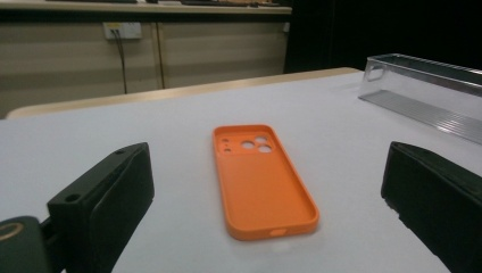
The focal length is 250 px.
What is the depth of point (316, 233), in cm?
18.9
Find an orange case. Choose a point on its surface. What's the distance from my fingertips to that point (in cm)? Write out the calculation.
Where the fingertips would meet: at (263, 150), depth ≈ 11.2 cm
Orange case: at (269, 207), depth ≈ 20.7 cm
Ahead = object depth - fingertip depth = 20.7 - 11.2 = 9.5 cm
Right of the fingertips ≈ 1.4 cm
Down from the fingertips ≈ 5.4 cm
Distance = √(ahead² + right² + down²) = √(9.5² + 1.4² + 5.4²) = 11.0 cm
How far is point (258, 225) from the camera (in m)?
0.19
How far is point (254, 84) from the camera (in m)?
0.55
